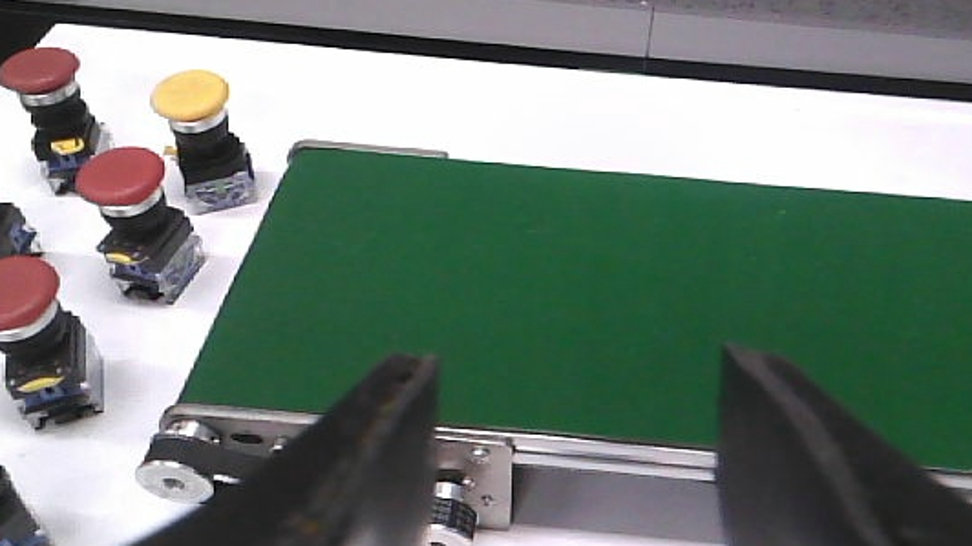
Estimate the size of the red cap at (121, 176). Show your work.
Actual span: about 3.8 cm
Edge pixels: (77, 176), (163, 176)
Span in the image = 163 - 77 = 86 px
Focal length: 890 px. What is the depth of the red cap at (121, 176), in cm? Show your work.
Depth = focal length * actual span / span in the image = 890 * 3.8 / 86 = 39.3 cm
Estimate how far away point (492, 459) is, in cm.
34.2
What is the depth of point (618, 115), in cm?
58.5
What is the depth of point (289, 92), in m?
0.586
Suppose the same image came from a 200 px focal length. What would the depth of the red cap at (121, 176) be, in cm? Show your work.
Depth = focal length * actual span / span in the image = 200 * 3.8 / 86 = 8.8 cm
